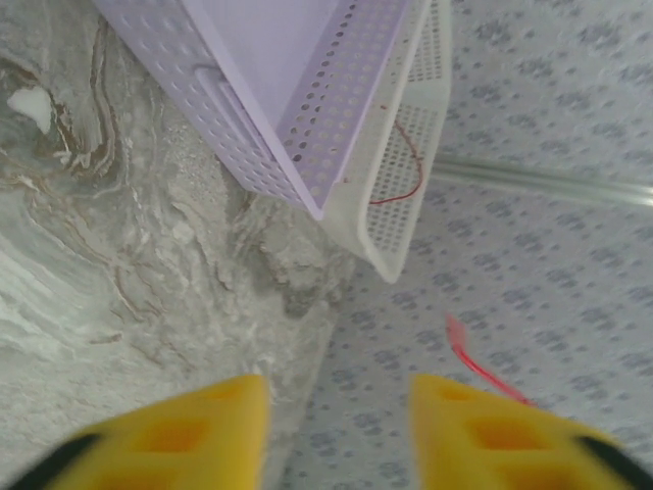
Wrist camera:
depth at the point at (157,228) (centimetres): 28.5
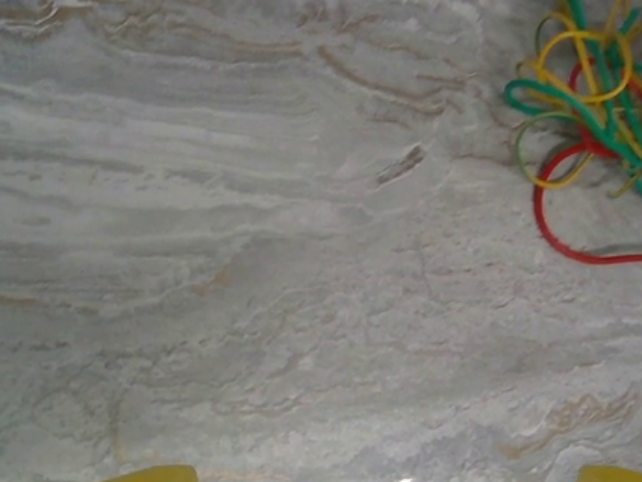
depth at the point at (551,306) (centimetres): 23.3
